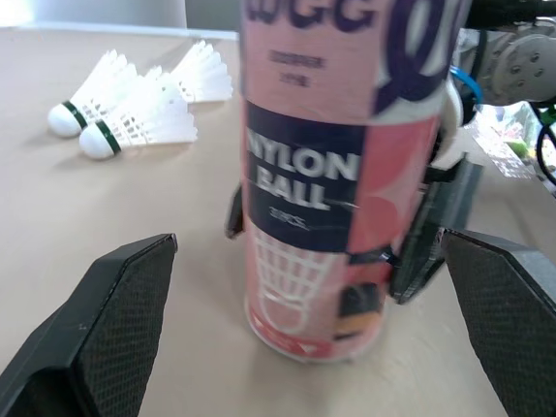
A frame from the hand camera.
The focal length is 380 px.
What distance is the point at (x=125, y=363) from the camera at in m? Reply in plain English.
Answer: The distance between the lens and the point at (x=125, y=363) is 0.069 meters.
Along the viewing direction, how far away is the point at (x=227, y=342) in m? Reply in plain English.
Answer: The point at (x=227, y=342) appears at a camera distance of 0.154 meters.
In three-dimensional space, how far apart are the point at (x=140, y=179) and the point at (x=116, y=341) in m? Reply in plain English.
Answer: Measured point to point, the point at (x=140, y=179) and the point at (x=116, y=341) are 0.211 meters apart.
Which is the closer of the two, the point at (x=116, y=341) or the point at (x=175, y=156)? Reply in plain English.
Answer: In the depth comparison of the point at (x=116, y=341) and the point at (x=175, y=156), the closer one is the point at (x=116, y=341).
